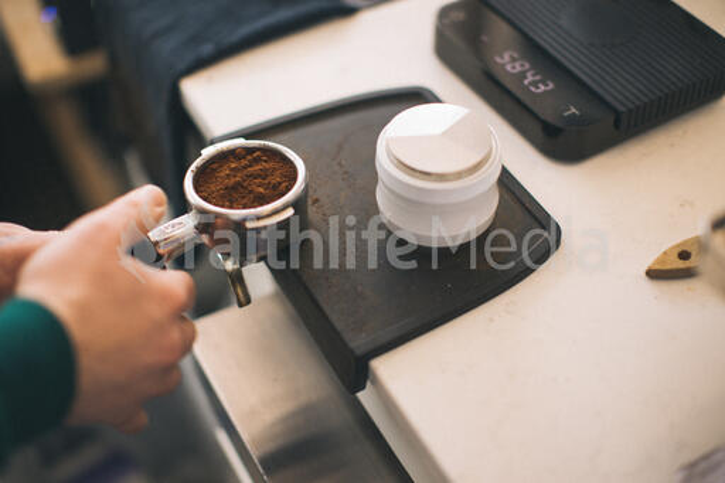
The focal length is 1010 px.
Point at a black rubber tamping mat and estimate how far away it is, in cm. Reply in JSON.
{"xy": [384, 286], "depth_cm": 54.7}
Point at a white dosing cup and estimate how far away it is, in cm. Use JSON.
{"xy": [438, 174], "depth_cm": 51.3}
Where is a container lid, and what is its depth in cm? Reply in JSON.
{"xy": [439, 142], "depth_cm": 52.4}
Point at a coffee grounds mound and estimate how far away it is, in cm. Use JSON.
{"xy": [245, 179], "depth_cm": 54.6}
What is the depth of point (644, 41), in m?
0.642
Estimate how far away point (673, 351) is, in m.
0.529
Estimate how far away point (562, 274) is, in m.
0.565
